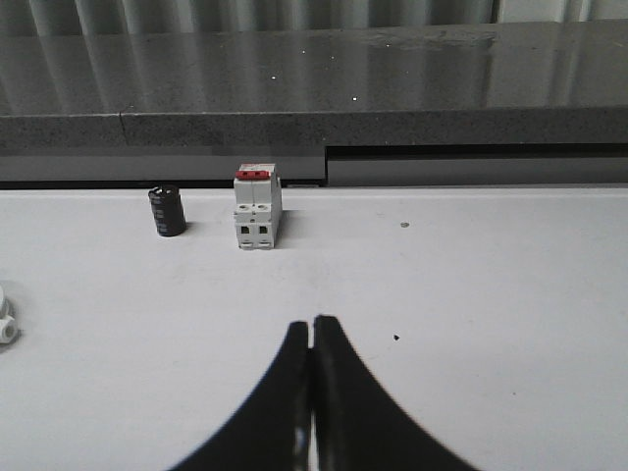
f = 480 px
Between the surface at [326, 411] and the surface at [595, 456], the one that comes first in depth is the surface at [326, 411].
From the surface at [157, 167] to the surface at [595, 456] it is 50.7 cm.
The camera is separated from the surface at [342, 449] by 6.5 cm.
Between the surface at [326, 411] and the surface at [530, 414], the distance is 26.2 cm.
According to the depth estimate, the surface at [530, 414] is 29.5 cm from the camera.
